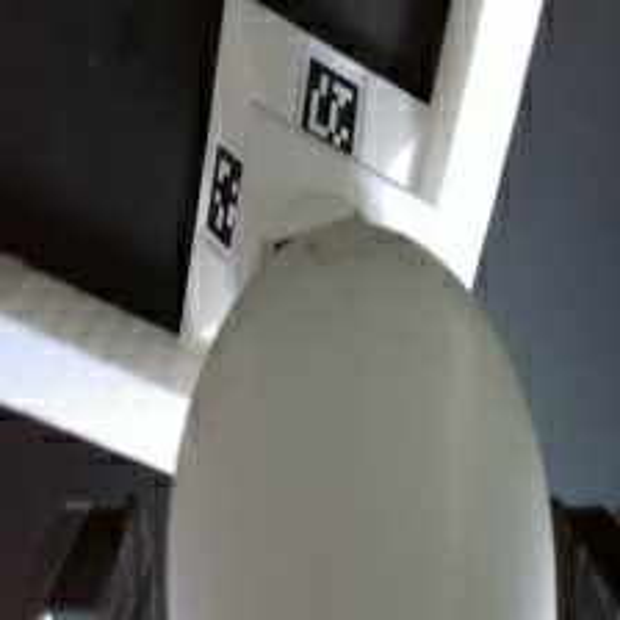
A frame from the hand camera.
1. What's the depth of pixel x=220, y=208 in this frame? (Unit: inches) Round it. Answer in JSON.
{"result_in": 7}
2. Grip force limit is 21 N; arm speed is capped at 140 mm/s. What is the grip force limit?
21 N
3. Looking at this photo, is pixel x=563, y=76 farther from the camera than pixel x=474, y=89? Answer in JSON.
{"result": true}
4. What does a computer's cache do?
A cache keeps recently or often used data close at hand so it can be reached faster.
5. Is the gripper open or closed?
The gripper looks open, with its dark fingers spread apart.
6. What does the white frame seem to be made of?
Smooth, glossy plastic, it seems
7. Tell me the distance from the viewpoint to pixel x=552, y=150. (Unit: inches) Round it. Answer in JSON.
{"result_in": 8}
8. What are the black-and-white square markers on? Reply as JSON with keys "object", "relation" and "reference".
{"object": "black-and-white square markers", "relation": "on", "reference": "white frame"}
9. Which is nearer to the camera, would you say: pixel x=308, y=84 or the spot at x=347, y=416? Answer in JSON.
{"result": "spot at x=347, y=416"}
